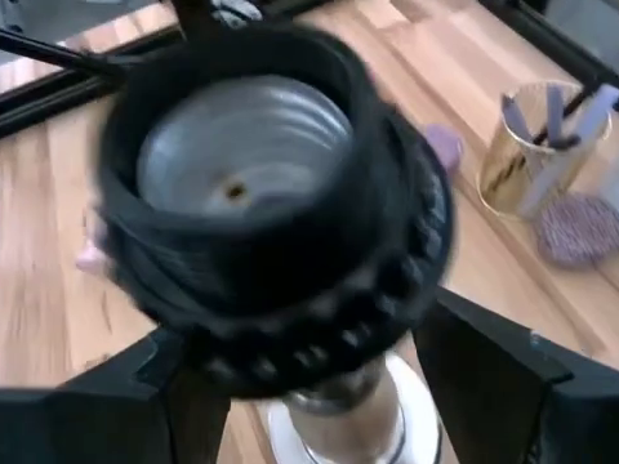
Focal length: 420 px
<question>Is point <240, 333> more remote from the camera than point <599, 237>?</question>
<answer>no</answer>
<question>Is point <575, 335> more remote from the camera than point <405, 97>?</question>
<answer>no</answer>
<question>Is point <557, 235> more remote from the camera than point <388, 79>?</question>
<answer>no</answer>
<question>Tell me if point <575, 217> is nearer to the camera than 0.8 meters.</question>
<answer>yes</answer>
